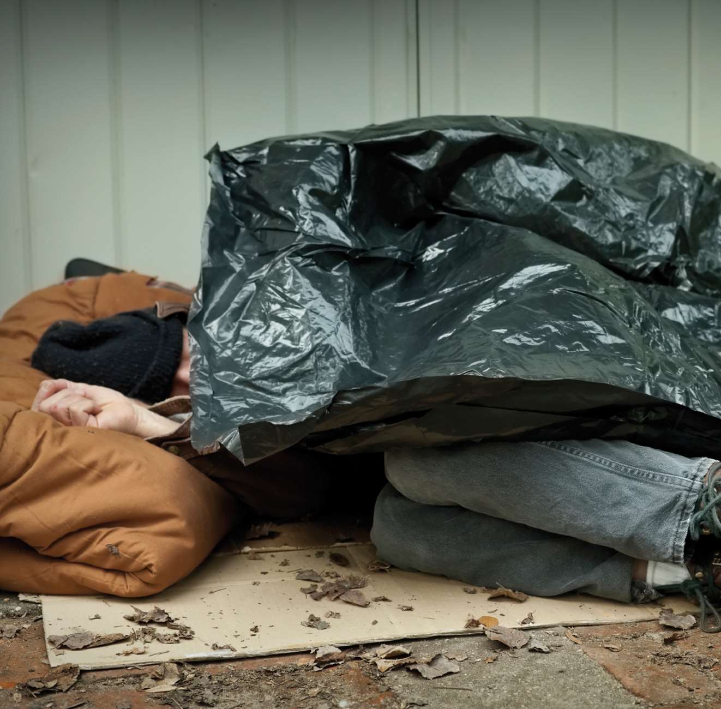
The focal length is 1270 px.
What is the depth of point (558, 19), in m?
2.599
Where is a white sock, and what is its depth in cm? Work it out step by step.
Pixel: (665, 574)
Edges: (646, 574), (689, 574)
Size in the image = 689 - 646 = 43 px
True size: about 5.7 cm
Depth = focal length * true size / size in the image = 1270 * 5.7 / 43 = 168.3 cm
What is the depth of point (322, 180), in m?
1.900
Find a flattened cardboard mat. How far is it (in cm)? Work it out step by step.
Pixel: (279, 605)
Edges: (47, 615), (683, 600)
Size in the image = sqrt((683 - 47)^2 + (615 - 600)^2) = 636 px
True size: about 84.7 cm
Depth = focal length * true size / size in the image = 1270 * 84.7 / 636 = 169.1 cm
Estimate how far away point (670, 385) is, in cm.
164.5
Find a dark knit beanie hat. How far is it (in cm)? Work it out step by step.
Pixel: (114, 353)
Edges: (35, 350), (179, 356)
Size in the image = sqrt((179 - 35)^2 + (356 - 350)^2) = 144 px
True size: about 22.8 cm
Depth = focal length * true size / size in the image = 1270 * 22.8 / 144 = 201.1 cm
